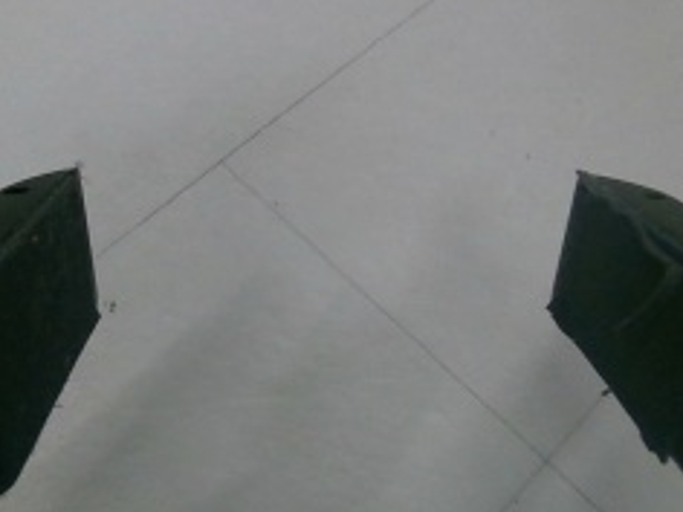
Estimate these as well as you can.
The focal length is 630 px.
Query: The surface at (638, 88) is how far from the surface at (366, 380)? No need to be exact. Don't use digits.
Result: ten centimetres
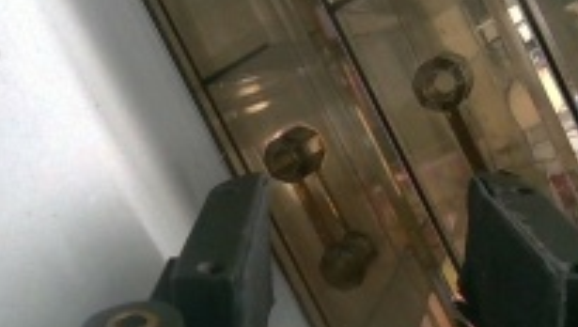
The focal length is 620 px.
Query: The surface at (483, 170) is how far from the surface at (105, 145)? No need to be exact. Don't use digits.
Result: seven centimetres
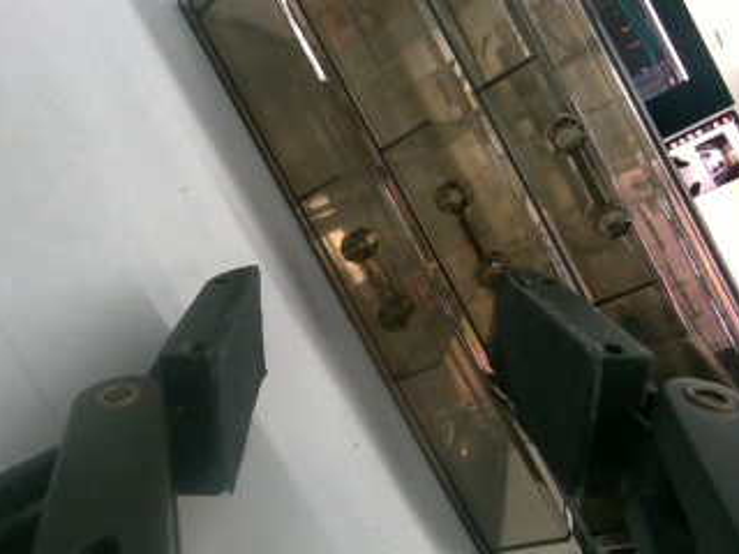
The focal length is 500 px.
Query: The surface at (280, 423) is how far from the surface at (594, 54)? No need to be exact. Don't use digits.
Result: twelve centimetres
